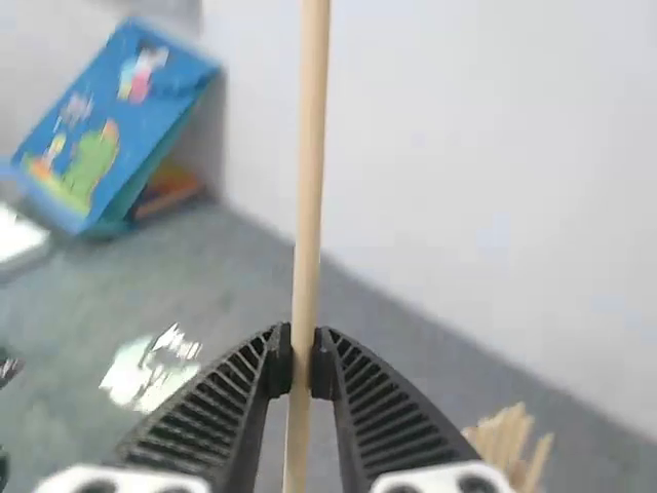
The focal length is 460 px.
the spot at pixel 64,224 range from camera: 0.581 m
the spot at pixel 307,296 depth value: 0.116 m
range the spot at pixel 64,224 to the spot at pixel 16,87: 0.452 m
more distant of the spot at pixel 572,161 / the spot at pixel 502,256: the spot at pixel 502,256
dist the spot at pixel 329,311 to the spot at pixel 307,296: 0.400 m
